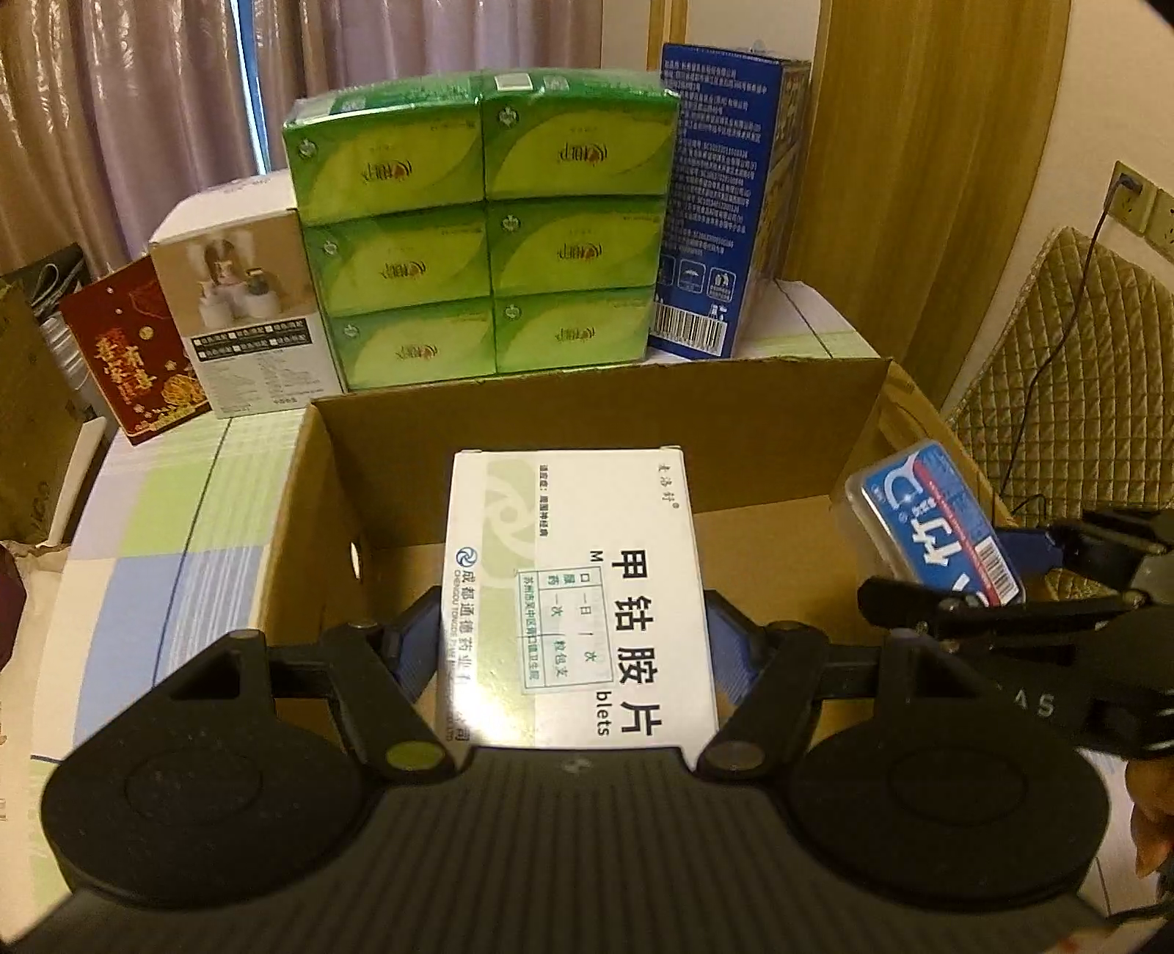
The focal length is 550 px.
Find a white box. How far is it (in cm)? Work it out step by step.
Location: (572, 610)
Endpoints: (442, 600), (704, 607)
Apparent size = √((704 - 442)² + (607 - 600)²) = 262 px
Actual size ≈ 6.4 cm
Distance = focal length × actual size / apparent size = 550 × 6.4 / 262 = 13.4 cm
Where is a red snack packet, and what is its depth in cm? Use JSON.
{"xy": [119, 323], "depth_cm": 29.8}
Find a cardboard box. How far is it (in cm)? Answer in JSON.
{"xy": [226, 253], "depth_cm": 30.0}
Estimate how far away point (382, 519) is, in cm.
30.1
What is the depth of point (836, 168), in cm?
50.1
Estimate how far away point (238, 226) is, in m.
0.290
